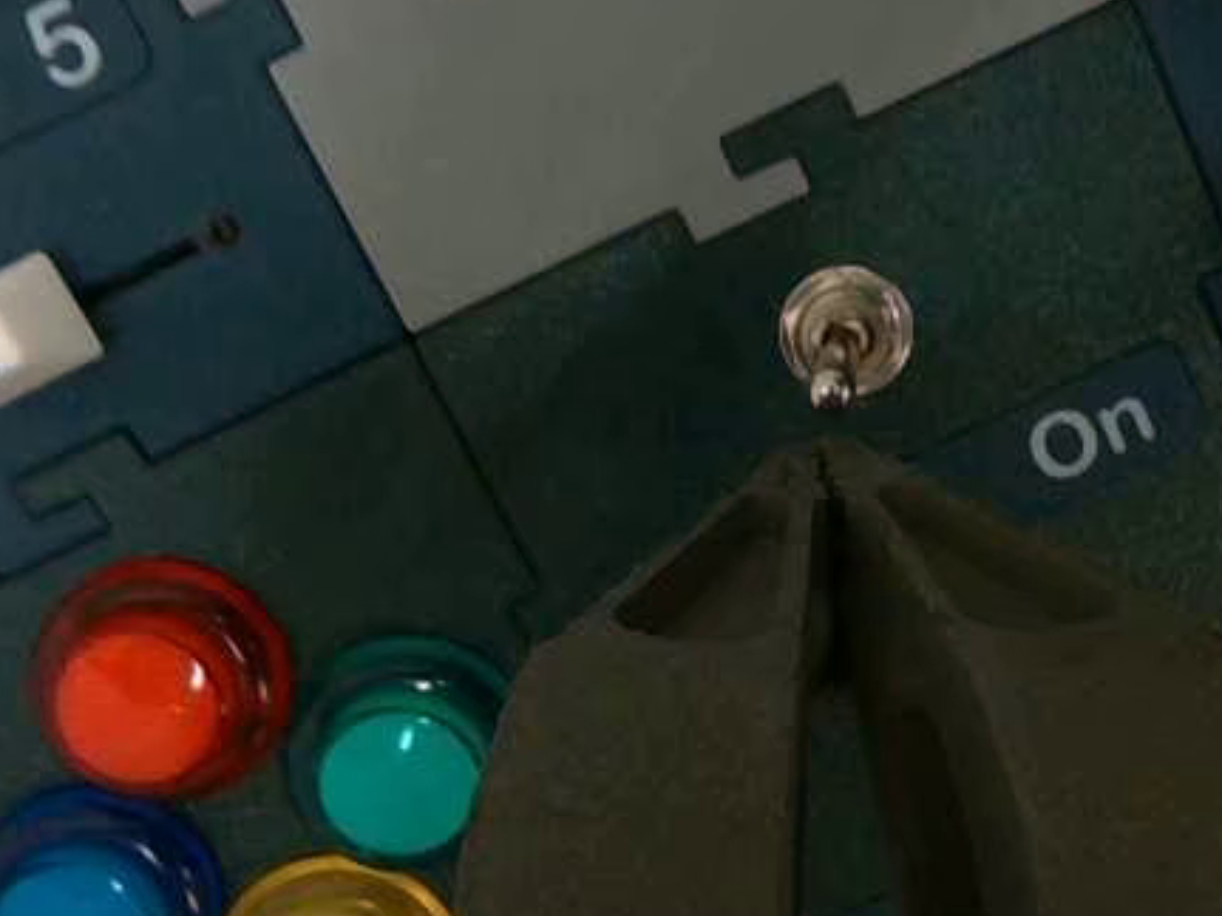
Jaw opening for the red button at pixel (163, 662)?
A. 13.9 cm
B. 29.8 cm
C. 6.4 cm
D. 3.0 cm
D
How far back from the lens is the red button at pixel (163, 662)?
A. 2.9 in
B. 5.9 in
B
